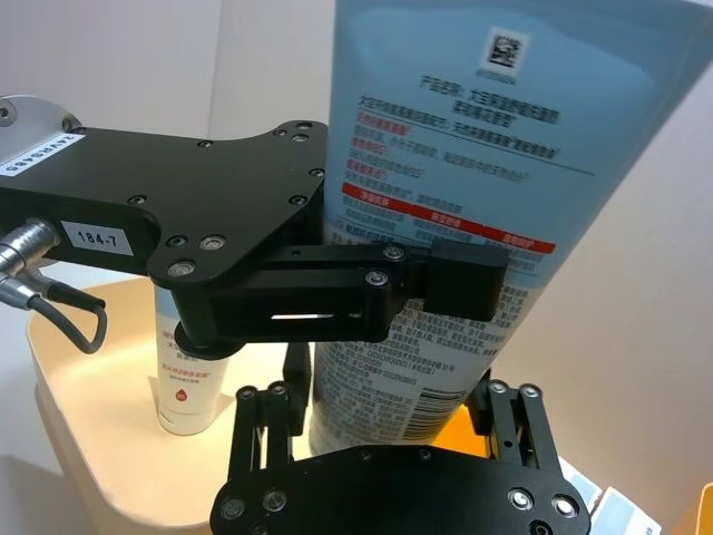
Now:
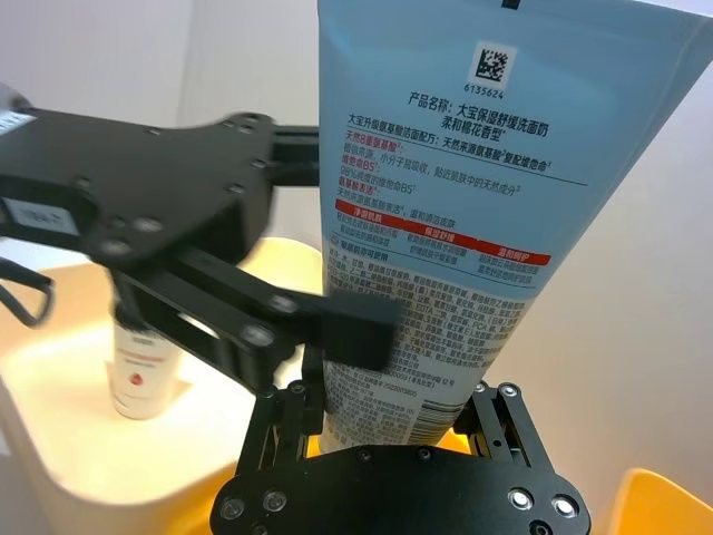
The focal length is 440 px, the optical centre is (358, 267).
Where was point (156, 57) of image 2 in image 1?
[188, 76]
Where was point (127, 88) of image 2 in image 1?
[161, 109]
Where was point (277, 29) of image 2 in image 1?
[305, 39]
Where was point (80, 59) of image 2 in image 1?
[117, 84]
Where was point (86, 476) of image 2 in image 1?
[136, 494]
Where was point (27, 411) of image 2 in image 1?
[78, 430]
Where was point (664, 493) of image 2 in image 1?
out of view
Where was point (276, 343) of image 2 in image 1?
moved
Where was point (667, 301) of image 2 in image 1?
out of view
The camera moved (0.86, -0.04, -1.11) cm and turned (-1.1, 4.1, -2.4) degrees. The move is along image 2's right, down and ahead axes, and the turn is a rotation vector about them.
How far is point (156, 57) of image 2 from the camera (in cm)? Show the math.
In image 1: (188, 76)
Lens distortion: small
Corrected for the turn = (188, 76) rotated by (1.1, -4.1, 2.4) degrees = (158, 52)
Parallax in y = 52 − 57 = -5 px, too small to triangulate
Depth by eye ≈ 66.0 cm
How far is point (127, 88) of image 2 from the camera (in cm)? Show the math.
In image 1: (161, 109)
Lens distortion: small
Corrected for the turn = (161, 109) rotated by (1.1, -4.1, 2.4) degrees = (128, 84)
Parallax in y = 84 − 88 = -4 px, too small to triangulate
Depth by eye ≈ 65.9 cm
